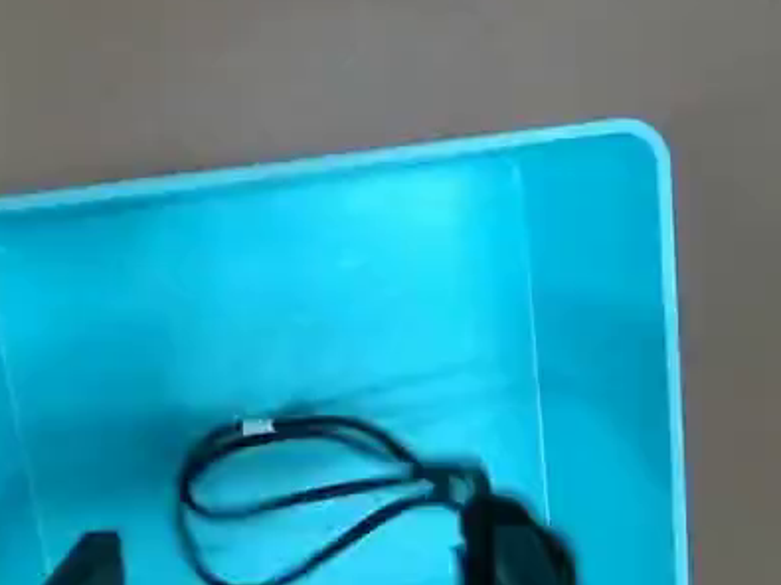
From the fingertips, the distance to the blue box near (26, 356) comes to 191 mm.
